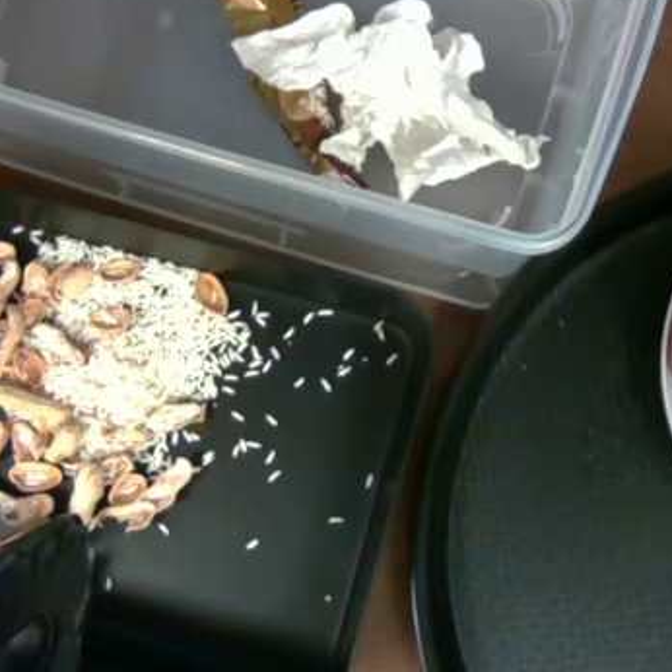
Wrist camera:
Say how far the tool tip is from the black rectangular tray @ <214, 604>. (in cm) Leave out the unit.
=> 22.3
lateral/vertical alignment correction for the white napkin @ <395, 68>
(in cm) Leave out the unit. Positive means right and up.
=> (-0.3, 5.2)
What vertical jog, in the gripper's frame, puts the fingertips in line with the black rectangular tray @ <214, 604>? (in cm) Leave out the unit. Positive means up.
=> -16.4
